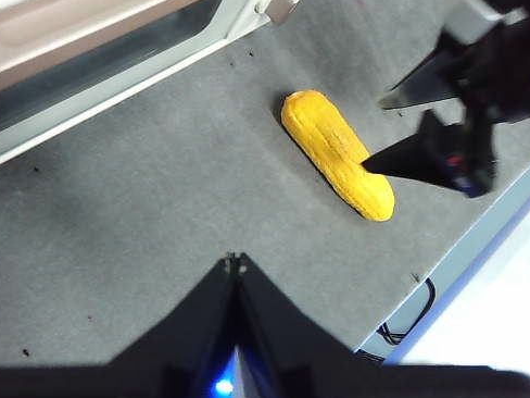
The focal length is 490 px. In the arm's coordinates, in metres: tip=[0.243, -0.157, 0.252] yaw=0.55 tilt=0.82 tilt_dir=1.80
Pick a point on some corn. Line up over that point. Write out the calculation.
Corn: pixel (312, 120)
Going straight down, the gripper lands at: (124, 350)
Gap right in the picture ≈ 0.138 m
Gap up in the picture ≈ 0.183 m
Picture right, in the arm's axes = (cos(yaw), sin(yaw)) = (cos(0.55), sin(0.55)) = (0.853, 0.523)
Picture up, in the arm's axes = (-sin(yaw), cos(yaw)) = (-0.523, 0.853)
Move = gap right × picture right + gap up × picture up = 0.138 × (0.853, 0.523) + 0.183 × (-0.523, 0.853) = (0.022, 0.228) m
Target = tip + move = (0.243, -0.157) + (0.022, 0.228) = (0.265, 0.071) m
Length of the move = √(0.022² + 0.228²) = 0.229 m
Lined up before the move (within 0.02 m)? 0.229 ≥ 0.02, so no
